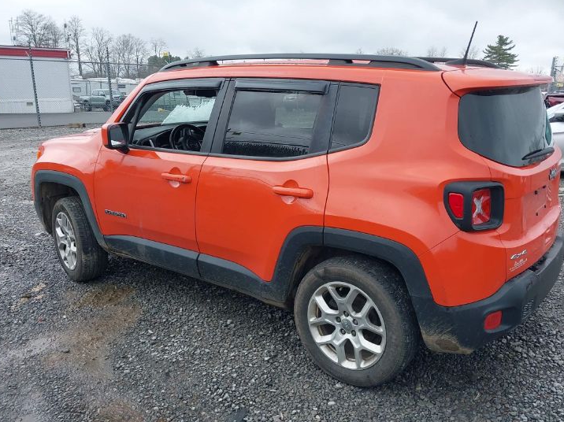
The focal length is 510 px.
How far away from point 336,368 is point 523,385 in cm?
109

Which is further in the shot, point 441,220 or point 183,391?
point 183,391

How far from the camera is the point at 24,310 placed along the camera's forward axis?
4.05 metres

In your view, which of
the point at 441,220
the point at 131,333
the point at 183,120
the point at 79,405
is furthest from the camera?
the point at 183,120

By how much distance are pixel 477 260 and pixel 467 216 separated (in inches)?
8.8

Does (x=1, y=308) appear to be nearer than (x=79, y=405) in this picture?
No

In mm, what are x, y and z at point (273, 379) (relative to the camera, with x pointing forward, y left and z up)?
(3038, 49, -1019)

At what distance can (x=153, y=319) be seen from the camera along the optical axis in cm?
382

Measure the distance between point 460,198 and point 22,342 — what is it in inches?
121

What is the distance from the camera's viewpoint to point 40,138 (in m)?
16.1

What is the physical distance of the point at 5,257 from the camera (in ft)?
17.0

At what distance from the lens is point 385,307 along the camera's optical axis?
2641 millimetres

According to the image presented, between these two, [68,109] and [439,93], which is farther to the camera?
[68,109]

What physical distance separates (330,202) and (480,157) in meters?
0.80

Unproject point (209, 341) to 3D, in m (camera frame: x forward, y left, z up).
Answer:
(3.49, 0.50, -0.90)

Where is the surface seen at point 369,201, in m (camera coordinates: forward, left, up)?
(2.61, -0.46, 0.05)

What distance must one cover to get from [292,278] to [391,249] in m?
0.74

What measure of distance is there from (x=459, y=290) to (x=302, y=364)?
120cm

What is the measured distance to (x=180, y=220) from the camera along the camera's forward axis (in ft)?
11.6

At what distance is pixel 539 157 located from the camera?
9.27ft

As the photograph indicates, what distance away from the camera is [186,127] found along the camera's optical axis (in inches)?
160

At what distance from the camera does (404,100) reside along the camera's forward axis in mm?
2630

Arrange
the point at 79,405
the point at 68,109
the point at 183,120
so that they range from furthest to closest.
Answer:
the point at 68,109, the point at 183,120, the point at 79,405
